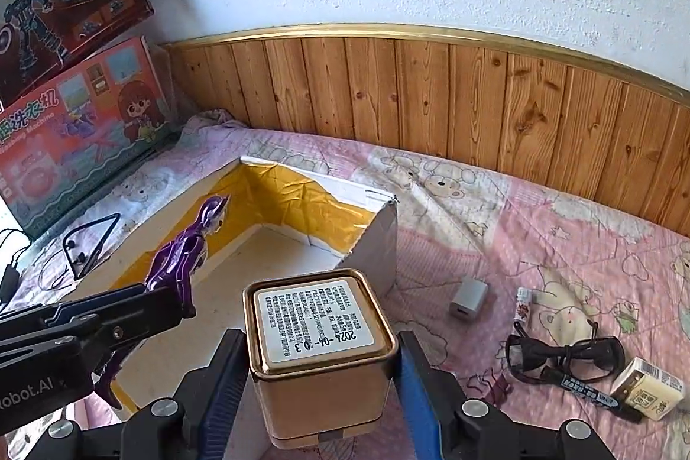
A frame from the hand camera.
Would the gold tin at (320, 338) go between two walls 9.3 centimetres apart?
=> yep
